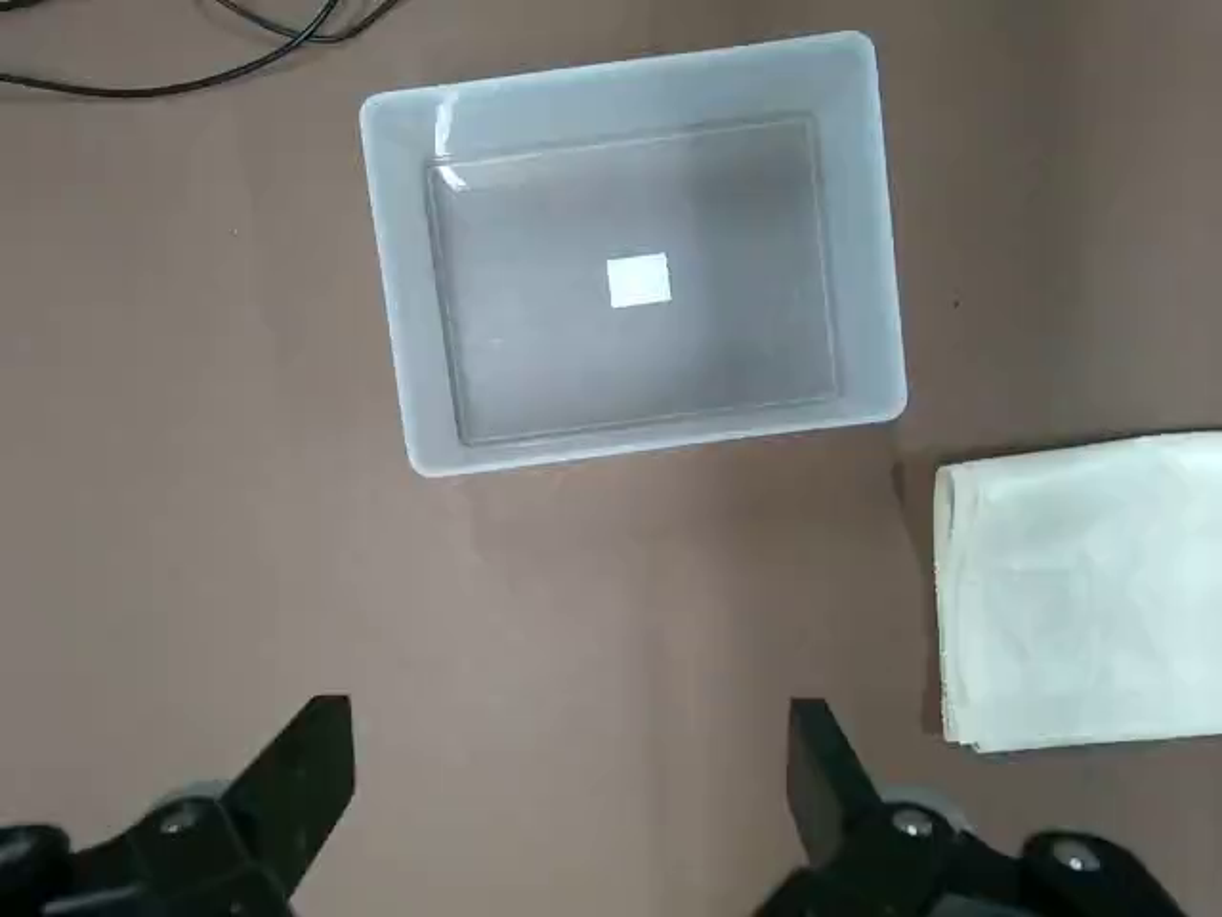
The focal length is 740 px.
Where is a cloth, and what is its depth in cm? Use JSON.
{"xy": [1075, 554], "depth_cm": 56.6}
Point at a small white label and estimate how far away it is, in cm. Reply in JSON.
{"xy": [638, 277], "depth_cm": 56.8}
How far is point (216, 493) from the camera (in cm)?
58.3
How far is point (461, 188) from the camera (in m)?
0.56
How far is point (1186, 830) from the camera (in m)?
0.60
